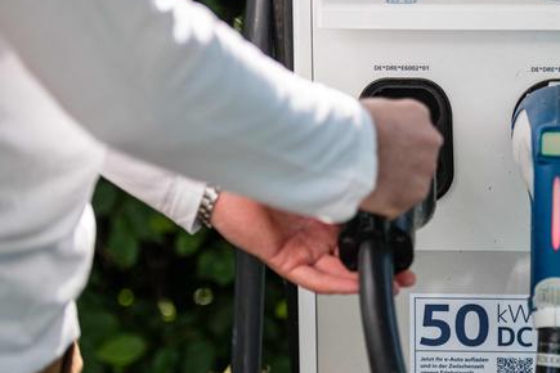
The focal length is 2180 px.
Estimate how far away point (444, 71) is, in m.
2.025
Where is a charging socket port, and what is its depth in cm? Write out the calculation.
Position in the image: (437, 116)
Edge pixels: (399, 77), (452, 183)
Size in the image = √((452 − 399)² + (183 − 77)²) = 119 px
Real size ≈ 11.0 cm
Distance from the camera = focal length × real size / size in the image = 2180 × 11.0 / 119 = 201.5 cm
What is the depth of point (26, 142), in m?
1.750
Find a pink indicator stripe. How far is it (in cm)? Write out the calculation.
Position in the image: (556, 214)
Edge pixels: (556, 176), (556, 250)
Size in the image = 250 − 176 = 74 px
Real size ≈ 6.5 cm
Distance from the camera = focal length × real size / size in the image = 2180 × 6.5 / 74 = 191.5 cm
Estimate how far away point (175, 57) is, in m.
1.622
